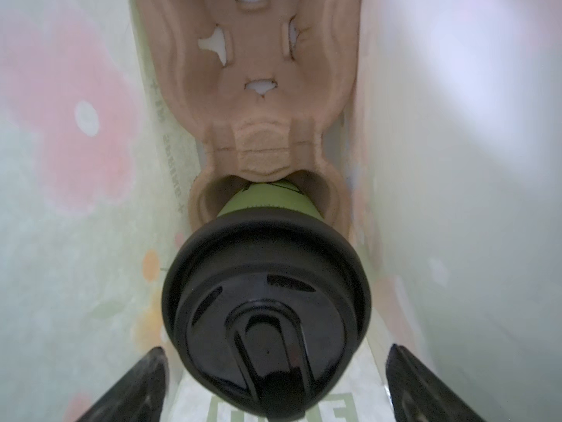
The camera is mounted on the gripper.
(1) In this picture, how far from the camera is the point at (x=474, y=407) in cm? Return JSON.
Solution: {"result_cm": 10.1}
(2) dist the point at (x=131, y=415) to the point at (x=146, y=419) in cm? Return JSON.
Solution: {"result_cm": 1.1}
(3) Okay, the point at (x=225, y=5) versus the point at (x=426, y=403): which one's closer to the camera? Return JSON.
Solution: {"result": "point at (x=426, y=403)"}
